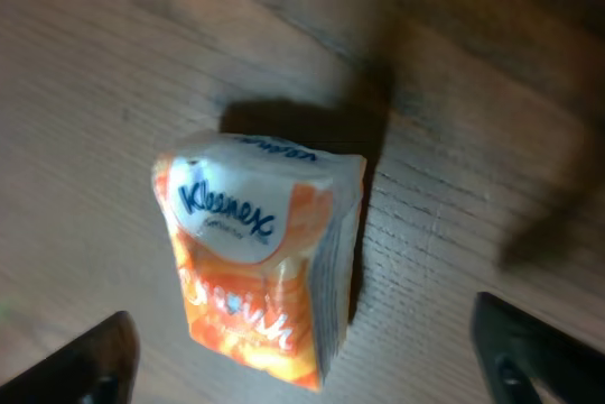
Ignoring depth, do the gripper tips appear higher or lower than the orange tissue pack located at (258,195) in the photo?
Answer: lower
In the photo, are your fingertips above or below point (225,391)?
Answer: above
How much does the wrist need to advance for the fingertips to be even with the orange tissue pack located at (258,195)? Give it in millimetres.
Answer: 11 millimetres
